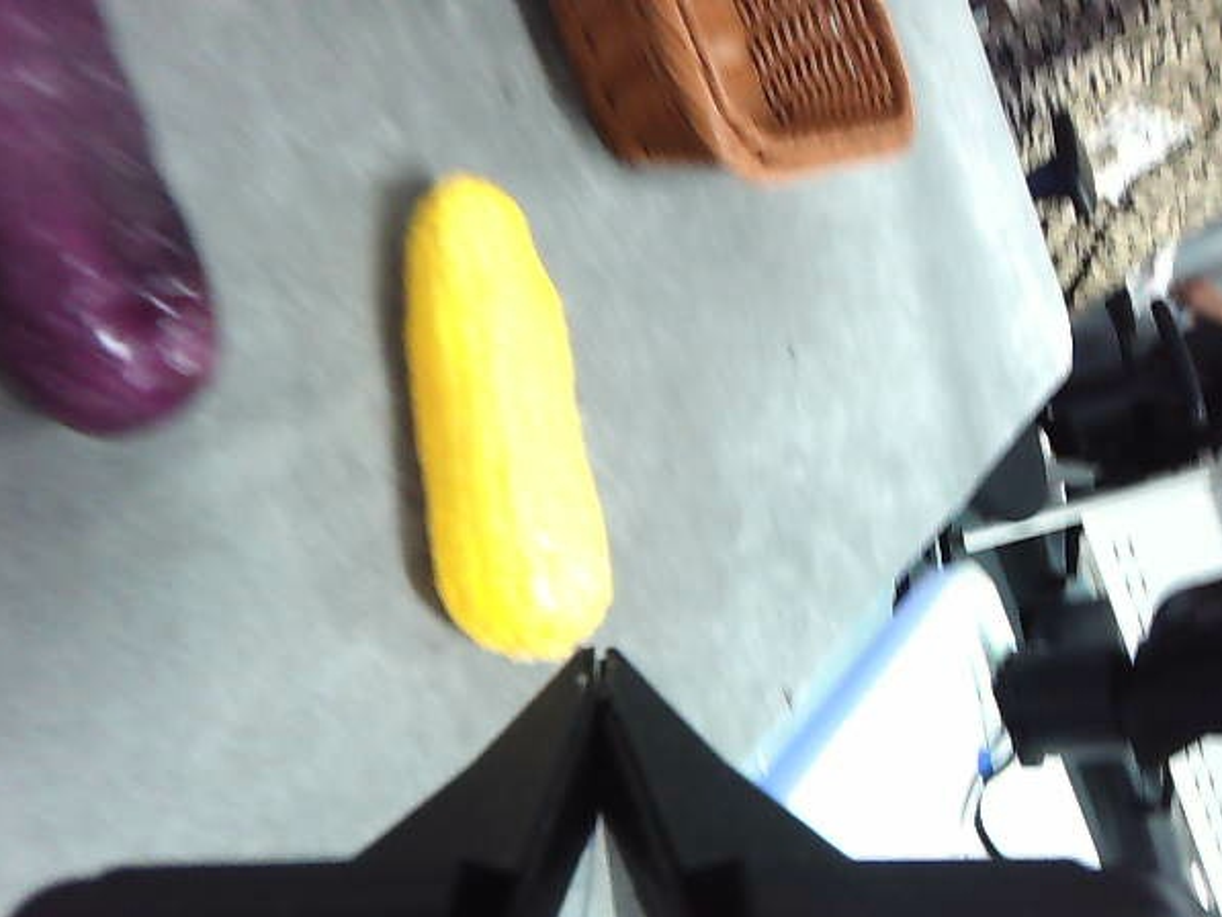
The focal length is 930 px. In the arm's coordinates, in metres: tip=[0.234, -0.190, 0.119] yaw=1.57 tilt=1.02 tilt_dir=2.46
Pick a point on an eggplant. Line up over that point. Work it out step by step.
Eggplant: pixel (70, 260)
Going straight down, the gripper lands at: (247, 743)
Offset right in the image ≈ -0.060 m
Offset up in the image ≈ 0.080 m
Image right, in the arm's axes = (cos(yaw), sin(yaw)) = (cos(1.57), sin(1.57)) = (0.001, 1.000)
Image up, in the arm's axes = (-sin(yaw), cos(yaw)) = (-1.000, 0.001)
Move = offset right × image right + offset up × image up = -0.060 × (0.001, 1.000) + 0.080 × (-1.000, 0.001) = (-0.080, -0.060) m
New position = tip + move = (0.234, -0.190) + (-0.080, -0.060) = (0.154, -0.250) m
Length of the move = √((-0.080)² + (-0.060)²) = 0.100 m
Already lined up (within 0.02 m)? 0.100 ≥ 0.02, so no
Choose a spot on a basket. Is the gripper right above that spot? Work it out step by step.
Basket: pixel (770, 91)
Going straight down, the gripper lands at: (247, 743)
Offset right in the image ≈ 0.216 m
Offset up in the image ≈ 0.321 m
Image right, in the arm's axes = (cos(yaw), sin(yaw)) = (cos(1.57), sin(1.57)) = (0.001, 1.000)
Image up, in the arm's axes = (-sin(yaw), cos(yaw)) = (-1.000, 0.001)
Move = offset right × image right + offset up × image up = 0.216 × (0.001, 1.000) + 0.321 × (-1.000, 0.001) = (-0.321, 0.216) m
New position = tip + move = (0.234, -0.190) + (-0.321, 0.216) = (-0.087, 0.026) m
Length of the move = √((-0.321)² + 0.216²) = 0.387 m
Lined up (within 0.02 m)? 0.387 ≥ 0.02, so no
